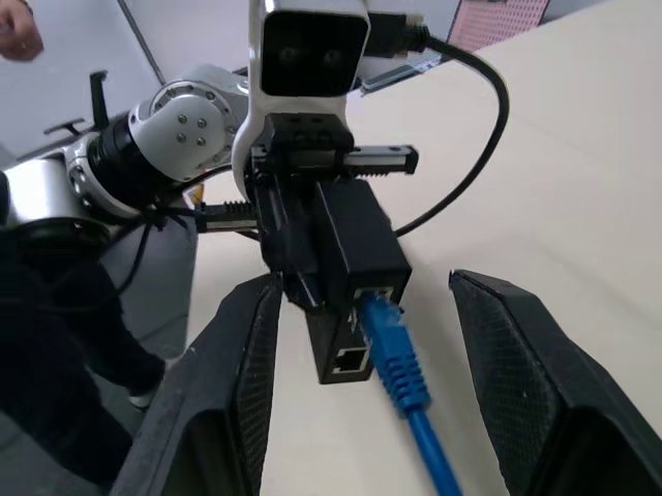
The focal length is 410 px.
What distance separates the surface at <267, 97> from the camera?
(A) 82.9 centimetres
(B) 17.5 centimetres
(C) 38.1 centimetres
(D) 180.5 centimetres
(B) 17.5 centimetres
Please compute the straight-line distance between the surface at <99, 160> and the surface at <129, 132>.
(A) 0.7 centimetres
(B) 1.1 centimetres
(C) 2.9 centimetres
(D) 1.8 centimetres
(C) 2.9 centimetres
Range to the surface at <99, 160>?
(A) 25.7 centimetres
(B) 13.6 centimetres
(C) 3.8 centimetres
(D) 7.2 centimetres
(A) 25.7 centimetres
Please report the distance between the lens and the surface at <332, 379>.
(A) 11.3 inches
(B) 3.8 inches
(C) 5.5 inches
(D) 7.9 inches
(C) 5.5 inches
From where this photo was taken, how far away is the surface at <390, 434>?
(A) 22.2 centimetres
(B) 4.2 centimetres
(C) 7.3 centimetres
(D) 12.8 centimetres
(A) 22.2 centimetres
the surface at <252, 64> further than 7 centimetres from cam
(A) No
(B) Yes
(B) Yes
